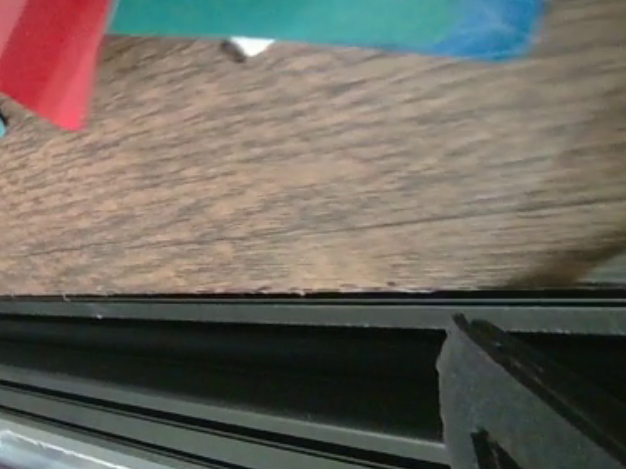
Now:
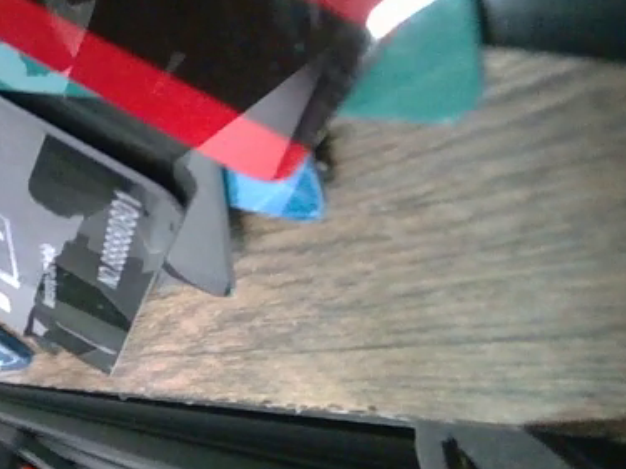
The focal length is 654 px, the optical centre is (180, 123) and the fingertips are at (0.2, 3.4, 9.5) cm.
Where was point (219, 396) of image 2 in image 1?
[205, 287]
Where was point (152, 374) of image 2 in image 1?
[127, 269]
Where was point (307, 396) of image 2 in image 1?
[322, 277]
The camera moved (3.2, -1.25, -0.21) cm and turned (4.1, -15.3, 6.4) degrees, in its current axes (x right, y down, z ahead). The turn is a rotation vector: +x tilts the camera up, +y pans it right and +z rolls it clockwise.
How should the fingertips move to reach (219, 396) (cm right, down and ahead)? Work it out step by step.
In image 1: (205, 287)
Lens distortion: small
With the camera's turn undone = (205, 287) rotated by (-4.1, 15.3, -6.4) degrees = (411, 334)
Shift in x = 411 - 219 = 192 px
Pixels from centre = 411 - 180 = 231 px
Depth = (focal length · move right - pixels from centre · move ahead) / shift = (654 · 3.2 - 231 · (-0.21)) / 192 = (2092.8 - (-48.51)) / 192 = 2141.31 / 192 = 11.2 cm
Right of the camera = (x - centre x) · depth / focal length = (219 - 180) · 11.2 / 654 = 0.7 cm
Down from the camera = (y - centre y) · depth / focal length = (396 - 123) · 11.2 / 654 = 4.7 cm
From the fingertips = (right, down, depth) - fingertips = (0.7, 4.7, 11.2) - (0.2, 3.4, 9.5) = (0.5, 1.3, 1.7) cm
If I closed now, would that point be between the fingertips? maybe
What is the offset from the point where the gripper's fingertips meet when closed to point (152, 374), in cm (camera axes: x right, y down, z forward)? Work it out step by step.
In image 1: (127, 269)
Lens distortion: small
With the camera's turn undone = (127, 269) rotated by (-4.1, 15.3, -6.4) degrees = (324, 317)
Shift in x = 324 - 152 = 172 px
Pixels from centre = 324 - 180 = 144 px
Depth = (focal length · move right - pixels from centre · move ahead) / shift = (654 · 3.2 - 144 · (-0.21)) / 172 = (2092.8 - (-30.24)) / 172 = 2123.04 / 172 = 12.3 cm
Right of the camera = (x - centre x) · depth / focal length = (152 - 180) · 12.3 / 654 = -0.5 cm
Down from the camera = (y - centre y) · depth / focal length = (374 - 123) · 12.3 / 654 = 4.7 cm
From the fingertips = (right, down, depth) - fingertips = (-0.5, 4.7, 12.3) - (0.2, 3.4, 9.5) = (-0.7, 1.3, 2.8) cm
If I closed now, would that point be between the fingertips? no
